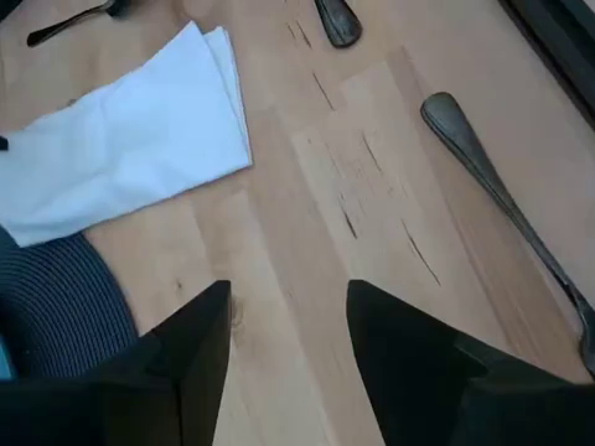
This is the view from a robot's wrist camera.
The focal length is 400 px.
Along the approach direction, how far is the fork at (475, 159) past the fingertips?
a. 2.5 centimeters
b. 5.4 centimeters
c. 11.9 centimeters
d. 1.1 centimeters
c.
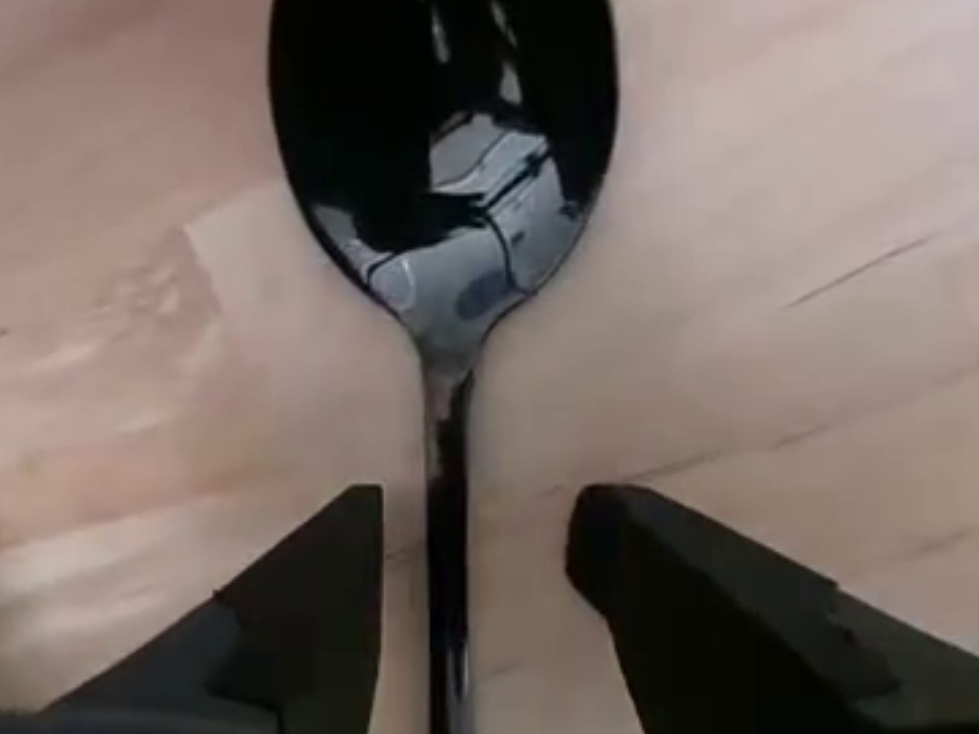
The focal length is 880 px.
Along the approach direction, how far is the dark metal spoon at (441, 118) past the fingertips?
1.1 centimeters.
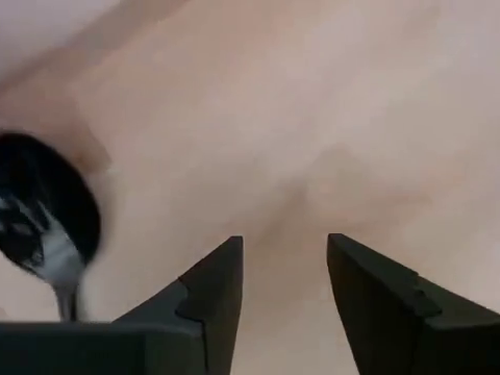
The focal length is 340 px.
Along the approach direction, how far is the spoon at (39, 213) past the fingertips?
0.7 centimeters.
